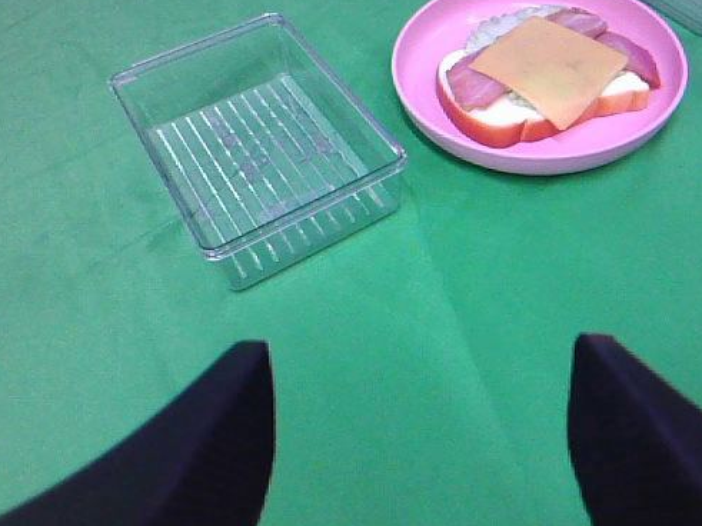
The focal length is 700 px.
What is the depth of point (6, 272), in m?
0.450
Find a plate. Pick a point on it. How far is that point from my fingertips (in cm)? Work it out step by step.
Where the fingertips would meet: at (416, 387), depth ≈ 12.1 cm
Plate: at (441, 26), depth ≈ 56.5 cm
Forward = object depth - fingertip depth = 56.5 - 12.1 = 44.4 cm
Right of the fingertips ≈ 1.9 cm
Down from the fingertips ≈ -17.2 cm
Total distance = sqrt(forward^2 + right^2 + down^2) = sqrt(44.4^2 + 1.9^2 + (-17.2)^2) = 47.7 cm
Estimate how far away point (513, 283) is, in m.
0.425
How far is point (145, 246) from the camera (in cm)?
45.7
